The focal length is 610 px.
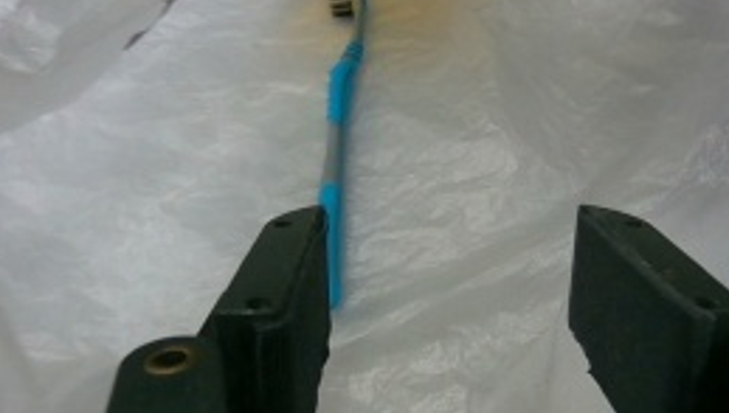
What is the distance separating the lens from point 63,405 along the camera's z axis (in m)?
0.197

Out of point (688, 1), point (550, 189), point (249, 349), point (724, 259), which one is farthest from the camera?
point (688, 1)

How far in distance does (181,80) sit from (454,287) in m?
0.161

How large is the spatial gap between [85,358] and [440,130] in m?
0.152

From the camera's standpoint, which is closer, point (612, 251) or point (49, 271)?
point (612, 251)

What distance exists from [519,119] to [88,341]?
17.9cm

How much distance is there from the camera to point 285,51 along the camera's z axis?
0.922 feet

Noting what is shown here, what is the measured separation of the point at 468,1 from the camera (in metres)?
0.286

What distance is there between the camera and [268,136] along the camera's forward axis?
0.840ft

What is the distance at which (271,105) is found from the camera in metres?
0.265

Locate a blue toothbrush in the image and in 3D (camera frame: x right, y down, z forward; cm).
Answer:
(333,139), at (-1.2, -2.7, 24.4)

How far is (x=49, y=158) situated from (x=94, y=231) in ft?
0.163

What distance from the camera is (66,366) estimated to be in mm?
206

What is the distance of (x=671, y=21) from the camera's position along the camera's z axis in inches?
10.60

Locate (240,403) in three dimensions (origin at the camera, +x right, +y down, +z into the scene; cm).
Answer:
(-1.5, 2.4, 7.4)

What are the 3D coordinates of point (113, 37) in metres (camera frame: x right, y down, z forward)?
(-0.121, -0.082, 0.302)

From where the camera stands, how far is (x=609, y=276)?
9.0cm

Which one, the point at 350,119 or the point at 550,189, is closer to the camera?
the point at 550,189
